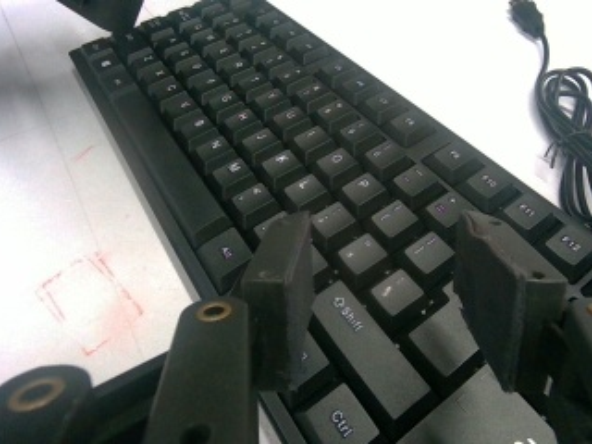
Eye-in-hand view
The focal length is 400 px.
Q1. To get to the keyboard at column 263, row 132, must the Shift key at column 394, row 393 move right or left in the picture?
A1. Left

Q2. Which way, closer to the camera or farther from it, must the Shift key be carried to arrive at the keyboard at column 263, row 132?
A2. Farther

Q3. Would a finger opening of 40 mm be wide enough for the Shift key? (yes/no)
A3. Yes

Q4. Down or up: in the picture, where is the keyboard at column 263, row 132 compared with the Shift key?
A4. Up

